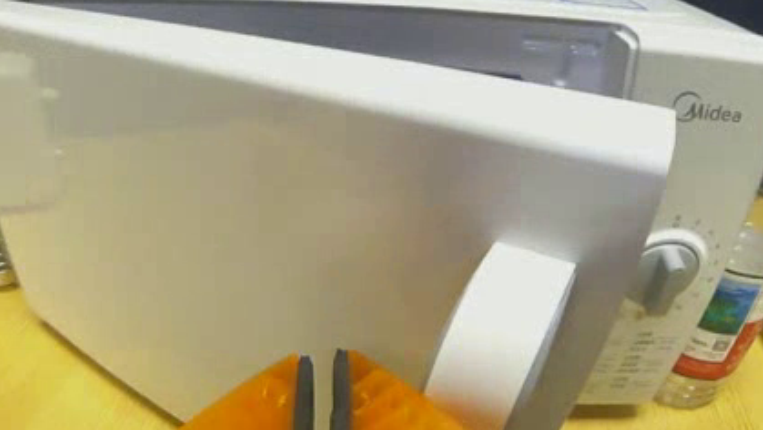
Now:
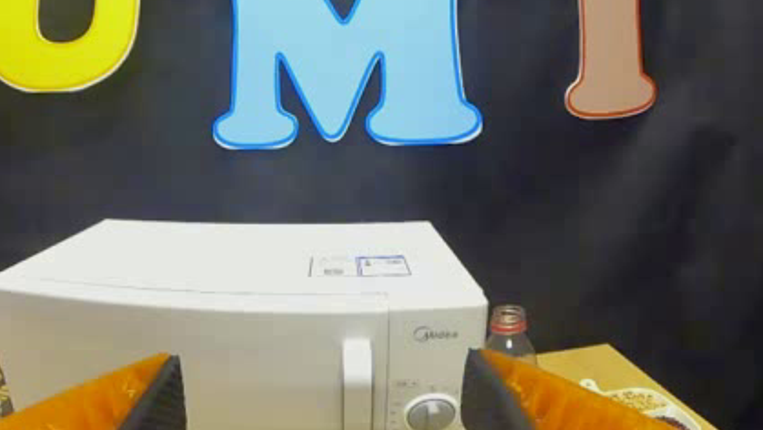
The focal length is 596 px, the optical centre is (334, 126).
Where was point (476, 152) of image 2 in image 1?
out of view
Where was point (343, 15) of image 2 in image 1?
out of view
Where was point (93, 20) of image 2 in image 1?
out of view
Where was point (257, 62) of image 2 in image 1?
out of view
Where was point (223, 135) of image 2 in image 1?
out of view
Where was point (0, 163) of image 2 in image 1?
out of view
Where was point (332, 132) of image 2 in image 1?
out of view
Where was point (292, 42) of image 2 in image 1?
out of view
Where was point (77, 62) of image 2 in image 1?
out of view
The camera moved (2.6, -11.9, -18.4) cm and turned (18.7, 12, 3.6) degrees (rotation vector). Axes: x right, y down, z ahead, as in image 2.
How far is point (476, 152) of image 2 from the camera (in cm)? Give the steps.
In image 1: out of view, so can't triangulate
Depth: about 75.0 cm
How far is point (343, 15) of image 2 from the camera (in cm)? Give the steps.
In image 1: out of view, so can't triangulate
Depth: about 76.5 cm
